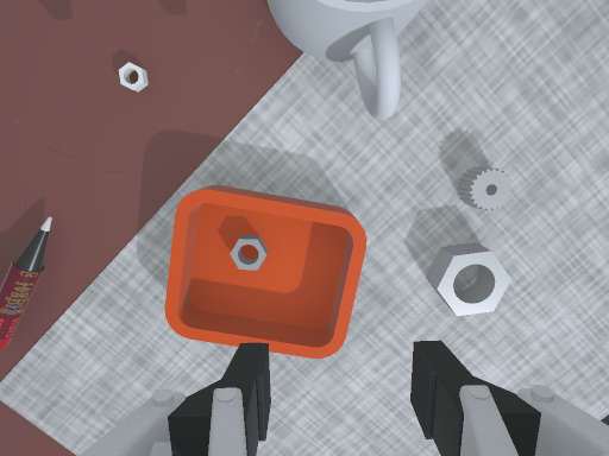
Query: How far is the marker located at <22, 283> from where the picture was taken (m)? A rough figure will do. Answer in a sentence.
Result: Along the camera's viewing axis, the marker located at <22, 283> is 0.22 m out.
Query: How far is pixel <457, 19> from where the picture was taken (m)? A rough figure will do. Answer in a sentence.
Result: Along the camera's viewing axis, pixel <457, 19> is 0.20 m out.
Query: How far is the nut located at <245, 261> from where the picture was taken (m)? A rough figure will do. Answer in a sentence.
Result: Along the camera's viewing axis, the nut located at <245, 261> is 0.22 m out.
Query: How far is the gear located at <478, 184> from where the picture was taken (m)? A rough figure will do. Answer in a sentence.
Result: Along the camera's viewing axis, the gear located at <478, 184> is 0.20 m out.
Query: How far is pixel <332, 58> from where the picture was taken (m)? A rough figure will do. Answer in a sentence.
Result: Along the camera's viewing axis, pixel <332, 58> is 0.20 m out.
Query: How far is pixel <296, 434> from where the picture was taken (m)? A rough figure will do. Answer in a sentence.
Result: Along the camera's viewing axis, pixel <296, 434> is 0.26 m out.
